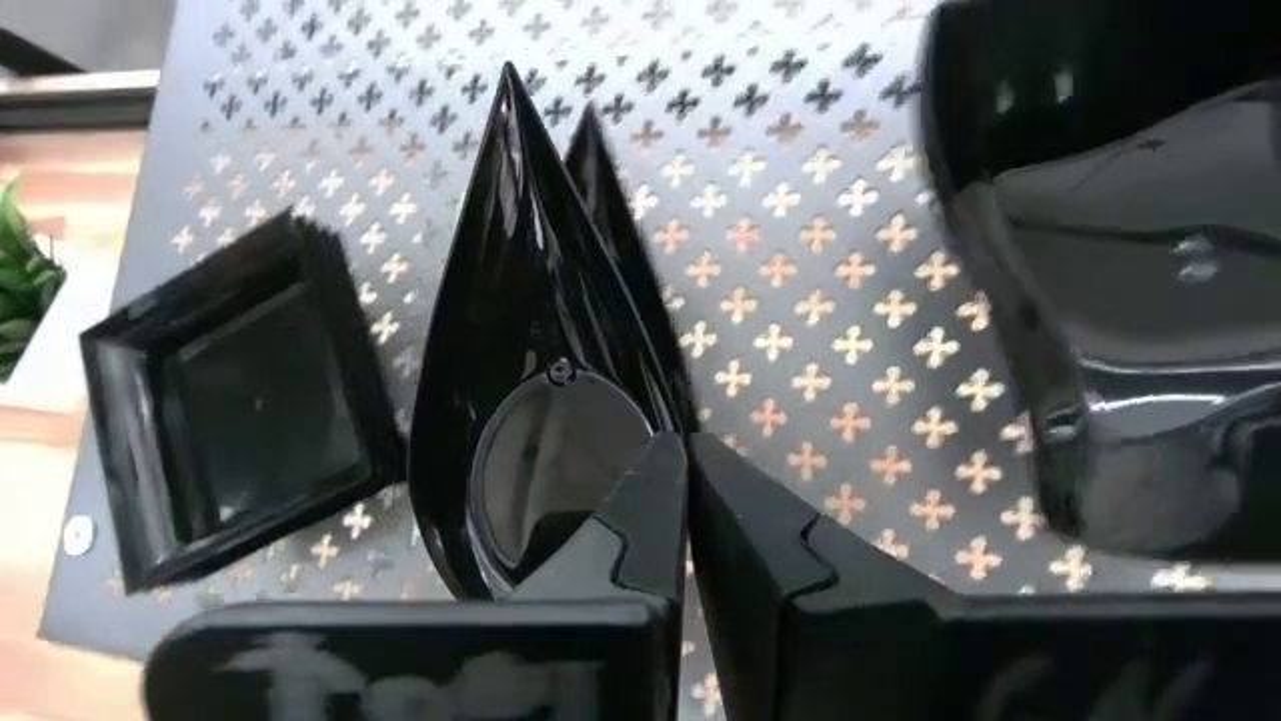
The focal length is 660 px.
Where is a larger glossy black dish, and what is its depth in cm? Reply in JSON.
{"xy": [1101, 121], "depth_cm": 11.7}
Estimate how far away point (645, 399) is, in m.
0.13
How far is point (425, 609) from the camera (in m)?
0.04
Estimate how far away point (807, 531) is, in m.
0.07
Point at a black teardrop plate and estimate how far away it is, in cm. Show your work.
Position in the image: (545, 407)
Edges: (434, 319), (667, 374)
Span in the image = √((667 − 434)² + (374 − 319)²) = 239 px
Actual span ≈ 4.6 cm
Depth = focal length × actual span ÷ span in the image = 660 × 4.6 ÷ 239 = 12.7 cm
